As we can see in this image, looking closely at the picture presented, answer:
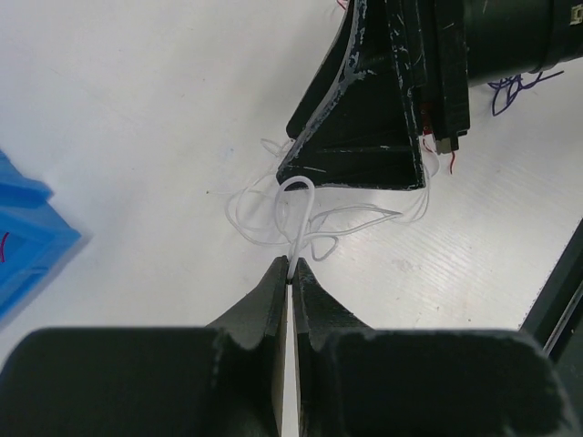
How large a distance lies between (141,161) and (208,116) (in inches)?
2.86

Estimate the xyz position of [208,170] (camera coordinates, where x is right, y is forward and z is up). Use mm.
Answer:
(-77, 321, 48)

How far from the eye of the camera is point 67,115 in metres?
0.327

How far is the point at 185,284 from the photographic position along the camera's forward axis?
1.037 feet

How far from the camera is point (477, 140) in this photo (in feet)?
1.045

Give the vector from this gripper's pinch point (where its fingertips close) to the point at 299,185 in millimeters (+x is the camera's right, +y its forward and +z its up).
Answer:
(5, 52, 39)

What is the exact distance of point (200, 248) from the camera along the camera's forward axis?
1.042 feet

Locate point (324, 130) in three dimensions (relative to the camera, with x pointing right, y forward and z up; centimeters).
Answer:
(1.5, 17.2, 4.5)

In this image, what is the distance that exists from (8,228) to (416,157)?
266 millimetres

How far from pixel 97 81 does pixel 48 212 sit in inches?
5.04

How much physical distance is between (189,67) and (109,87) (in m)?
0.076

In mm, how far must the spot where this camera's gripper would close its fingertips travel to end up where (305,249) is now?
169

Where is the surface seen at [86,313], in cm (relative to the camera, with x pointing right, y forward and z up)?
(-18.5, 31.6, -8.0)

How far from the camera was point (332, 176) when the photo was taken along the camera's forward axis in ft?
0.630

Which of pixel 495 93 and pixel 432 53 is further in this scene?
pixel 495 93

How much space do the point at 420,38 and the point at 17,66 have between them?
0.376m

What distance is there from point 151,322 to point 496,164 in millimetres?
338

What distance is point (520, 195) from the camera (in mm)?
316

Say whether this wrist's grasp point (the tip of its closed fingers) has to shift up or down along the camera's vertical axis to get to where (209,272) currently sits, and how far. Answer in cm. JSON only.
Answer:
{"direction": "down", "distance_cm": 2.6}

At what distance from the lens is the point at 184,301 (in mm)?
315

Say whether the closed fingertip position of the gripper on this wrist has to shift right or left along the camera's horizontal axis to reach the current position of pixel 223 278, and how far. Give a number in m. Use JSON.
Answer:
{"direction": "left", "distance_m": 0.060}

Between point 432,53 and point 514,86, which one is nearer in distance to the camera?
point 432,53

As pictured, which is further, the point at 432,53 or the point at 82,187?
the point at 82,187

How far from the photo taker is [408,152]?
168mm

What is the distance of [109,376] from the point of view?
3.2cm
